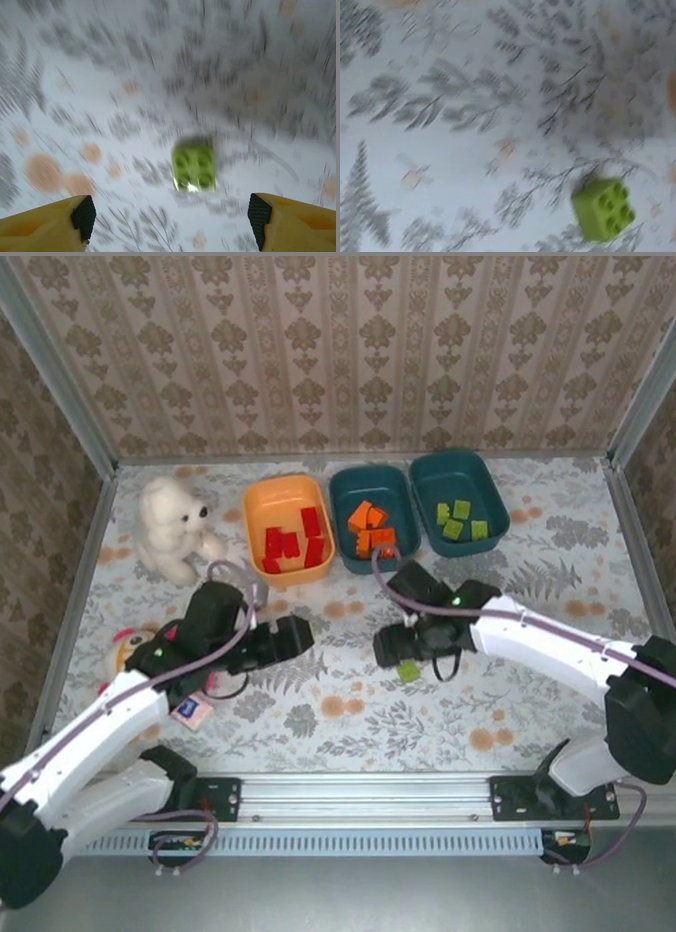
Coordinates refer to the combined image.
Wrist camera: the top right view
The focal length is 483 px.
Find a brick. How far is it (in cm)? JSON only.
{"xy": [603, 208], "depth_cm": 29.5}
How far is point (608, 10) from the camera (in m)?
0.34
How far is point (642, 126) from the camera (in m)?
0.36
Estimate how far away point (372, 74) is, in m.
0.22
